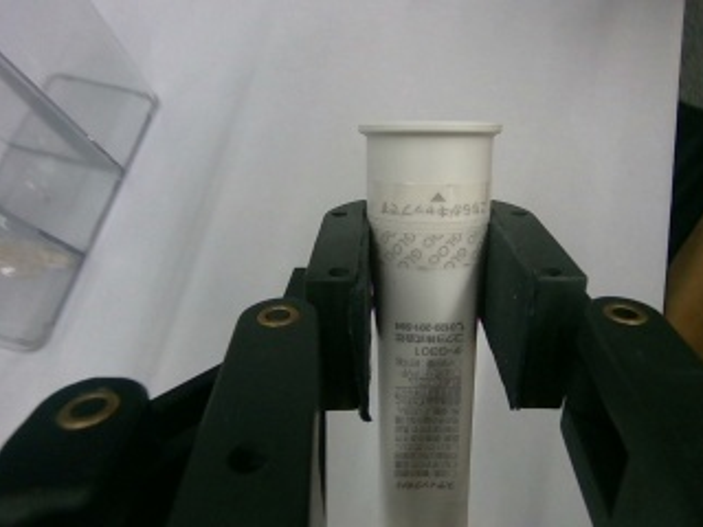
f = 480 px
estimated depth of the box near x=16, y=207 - 6.9in
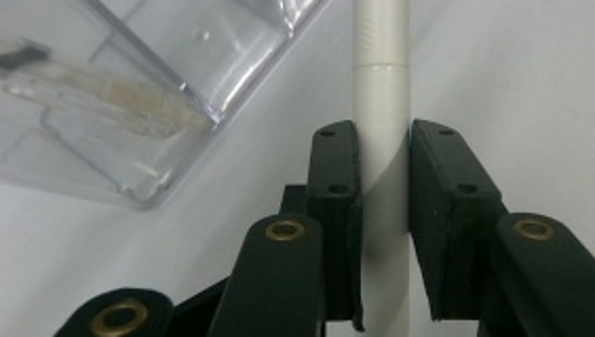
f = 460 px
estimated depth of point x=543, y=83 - 6.1in
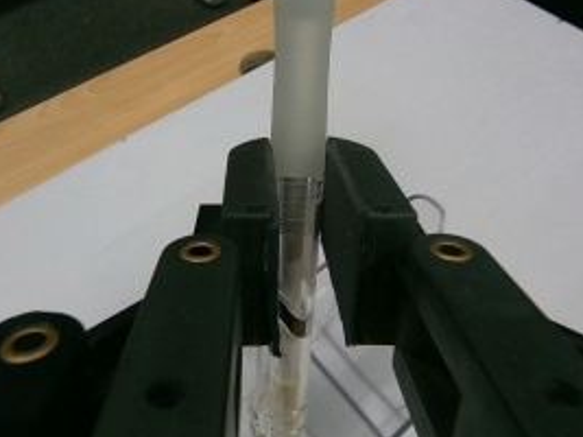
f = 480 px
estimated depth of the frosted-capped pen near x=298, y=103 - 4.0in
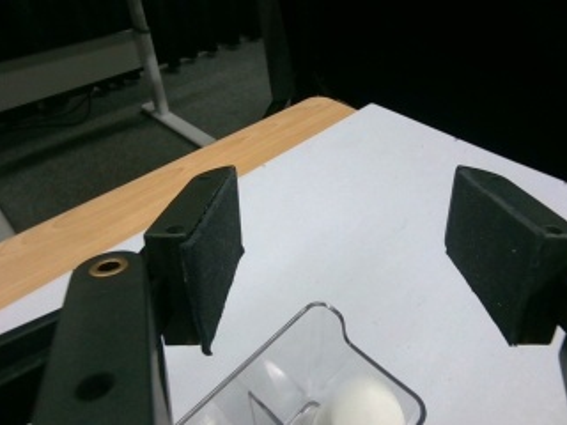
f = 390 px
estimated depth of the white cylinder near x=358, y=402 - 6.1in
